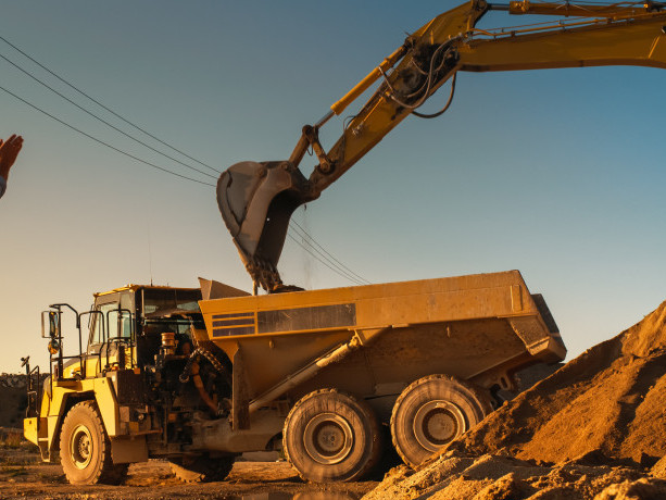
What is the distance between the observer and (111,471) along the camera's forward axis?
12193 millimetres

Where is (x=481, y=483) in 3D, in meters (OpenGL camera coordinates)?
(0.81, -1.28, -5.10)

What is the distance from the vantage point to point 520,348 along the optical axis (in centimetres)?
1029

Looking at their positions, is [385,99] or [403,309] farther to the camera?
[385,99]

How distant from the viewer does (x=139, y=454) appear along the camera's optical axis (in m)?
12.1

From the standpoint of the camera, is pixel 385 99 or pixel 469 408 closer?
pixel 469 408

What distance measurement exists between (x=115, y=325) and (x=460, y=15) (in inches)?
264

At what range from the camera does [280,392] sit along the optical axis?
37.2 feet

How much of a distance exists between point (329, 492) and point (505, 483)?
5632 millimetres

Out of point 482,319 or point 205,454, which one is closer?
point 482,319

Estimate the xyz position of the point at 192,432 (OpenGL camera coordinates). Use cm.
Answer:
(-191, -247, -1226)

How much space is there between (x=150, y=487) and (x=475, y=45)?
7.60 meters

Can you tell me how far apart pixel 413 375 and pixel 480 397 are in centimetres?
102

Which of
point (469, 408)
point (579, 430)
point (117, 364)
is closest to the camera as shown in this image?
point (579, 430)

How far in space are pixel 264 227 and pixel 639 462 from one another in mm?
6812

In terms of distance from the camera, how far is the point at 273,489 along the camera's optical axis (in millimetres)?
10527

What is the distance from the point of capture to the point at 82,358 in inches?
515

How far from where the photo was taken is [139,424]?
1185 centimetres

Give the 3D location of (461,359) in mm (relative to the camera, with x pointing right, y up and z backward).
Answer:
(1454, -1246, -10525)

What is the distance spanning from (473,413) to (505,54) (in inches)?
215

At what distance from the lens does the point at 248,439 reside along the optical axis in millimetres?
11773

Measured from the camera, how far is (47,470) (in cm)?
1543

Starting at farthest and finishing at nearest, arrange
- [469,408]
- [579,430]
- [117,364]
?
[117,364] → [469,408] → [579,430]
